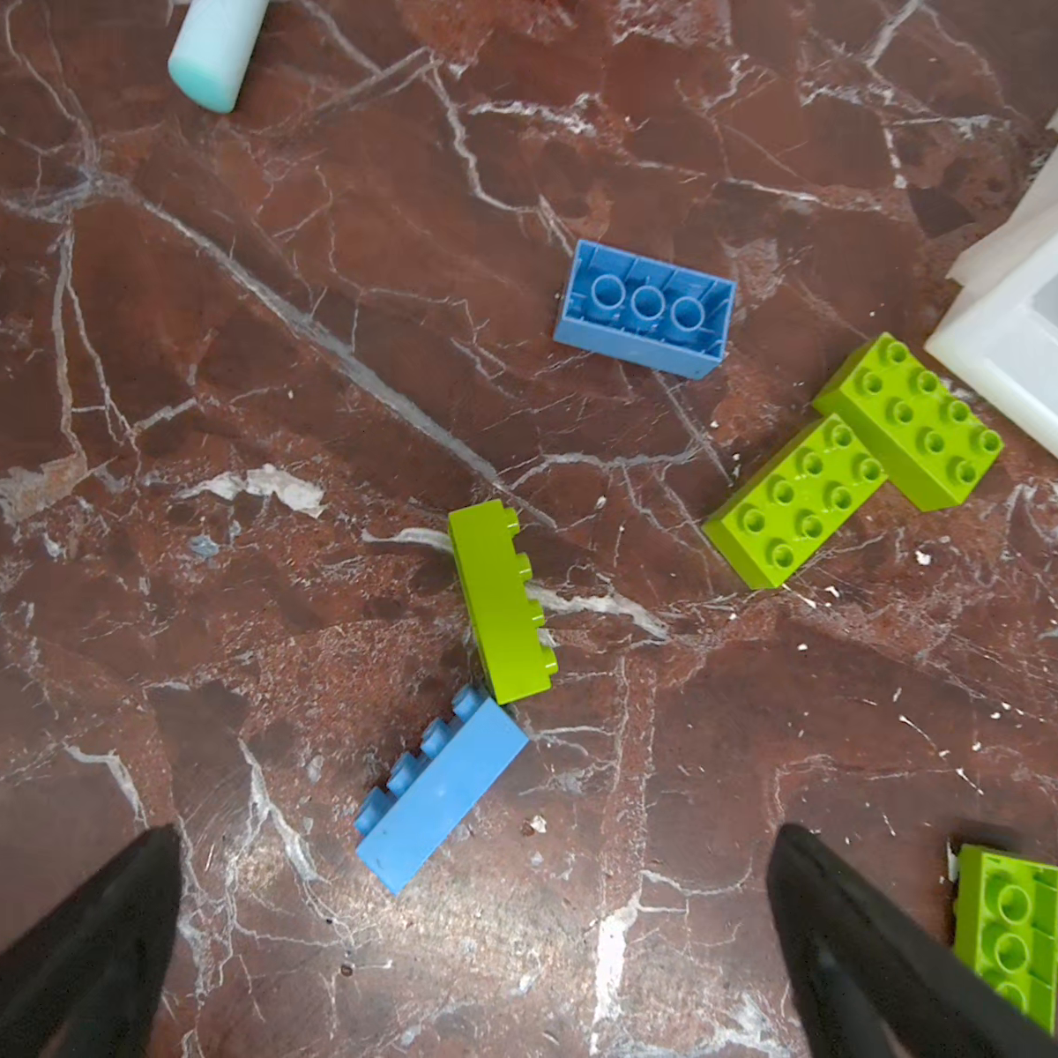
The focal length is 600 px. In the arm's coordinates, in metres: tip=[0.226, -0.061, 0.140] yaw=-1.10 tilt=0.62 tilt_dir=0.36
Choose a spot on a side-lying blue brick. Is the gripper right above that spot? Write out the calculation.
Side-lying blue brick: pixel (438, 791)
Going straight down, the gripper lands at: (440, 738)
Error right in the picture ≈ -0.001 m
Error up in the picture ≈ -0.015 m
Picture right, in the arm's axes = (cos(yaw), sin(yaw)) = (cos(-1.10), sin(-1.10)) = (0.454, -0.891)
Picture up, in the arm's axes = (-sin(yaw), cos(yaw)) = (0.891, 0.454)
Move = error right · picture right + error up · picture up = -0.001 · (0.454, -0.891) + (-0.015) · (0.891, 0.454) = (-0.014, -0.006) m
Goal = tip + move = (0.226, -0.061) + (-0.014, -0.006) = (0.212, -0.067) m
Distance to move = √((-0.014)² + (-0.006)²) = 0.015 m
Lined up (within 0.02 m)? 0.015 < 0.02, so yes
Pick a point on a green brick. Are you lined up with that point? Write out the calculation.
Green brick: pixel (499, 600)
Going straight down, the gripper lands at: (440, 738)
Error right in the picture ≈ 0.020 m
Error up in the picture ≈ 0.043 m
Picture right, in the arm's axes = (cos(yaw), sin(yaw)) = (cos(-1.10), sin(-1.10)) = (0.454, -0.891)
Picture up, in the arm's axes = (-sin(yaw), cos(yaw)) = (0.891, 0.454)
Move = error right · picture right + error up · picture up = 0.020 · (0.454, -0.891) + 0.043 · (0.891, 0.454) = (0.047, 0.002) m
Goal = tip + move = (0.226, -0.061) + (0.047, 0.002) = (0.273, -0.059) m
Distance to move = √(0.047² + 0.002²) = 0.047 m
Lined up (within 0.02 m)? 0.047 ≥ 0.02, so no
